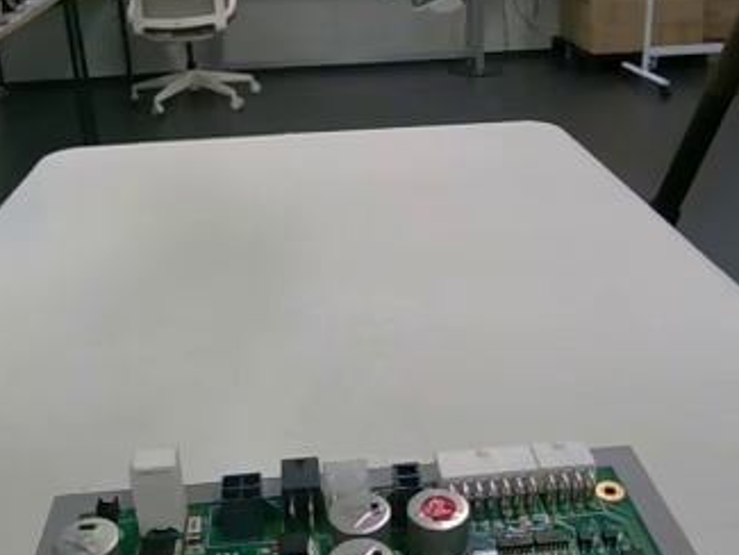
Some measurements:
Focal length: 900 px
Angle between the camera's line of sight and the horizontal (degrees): 24 degrees
